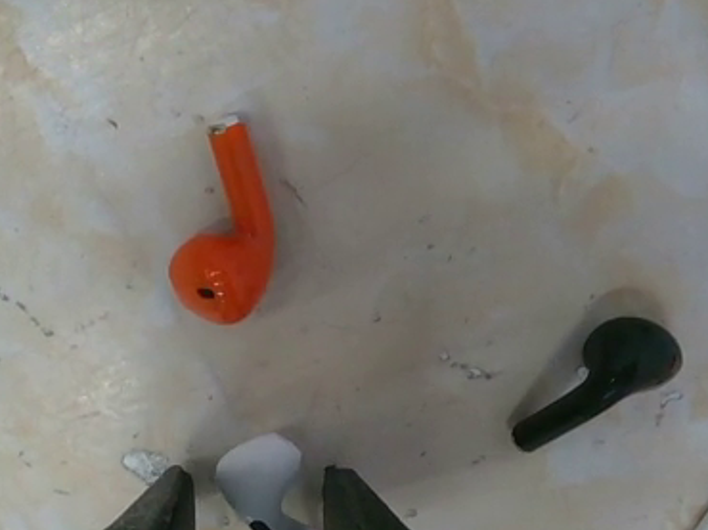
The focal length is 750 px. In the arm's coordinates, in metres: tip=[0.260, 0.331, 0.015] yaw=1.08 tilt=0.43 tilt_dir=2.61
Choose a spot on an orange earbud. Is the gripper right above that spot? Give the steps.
Orange earbud: at (219, 270)
Spot straight below the gripper: (262, 479)
Error right in the picture ≈ -0.008 m
Error up in the picture ≈ 0.046 m
Picture right, in the arm's axes = (cos(yaw), sin(yaw)) = (cos(1.08), sin(1.08)) = (0.471, 0.882)
Picture up, in the arm's axes = (-sin(yaw), cos(yaw)) = (-0.882, 0.471)
Move = error right × picture right + error up × picture up = -0.008 × (0.471, 0.882) + 0.046 × (-0.882, 0.471) = (-0.044, 0.015) m
Goal = tip + move = (0.260, 0.331) + (-0.044, 0.015) = (0.216, 0.346) m
Distance to move = √((-0.044)² + 0.015²) = 0.046 m
Lined up (within 0.02 m)? 0.046 ≥ 0.02, so no
